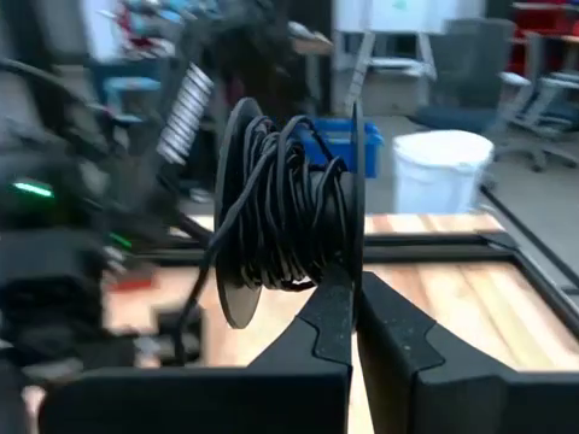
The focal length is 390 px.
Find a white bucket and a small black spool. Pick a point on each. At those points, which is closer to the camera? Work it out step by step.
White bucket: pixel (442, 157), depth ≈ 167.1 cm
Small black spool: pixel (238, 297), depth ≈ 13.5 cm
Comparison: 13.5 < 167.1
Closer to the camera: small black spool
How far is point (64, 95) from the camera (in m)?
0.530
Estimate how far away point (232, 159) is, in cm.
13.1
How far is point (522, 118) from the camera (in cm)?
315.5
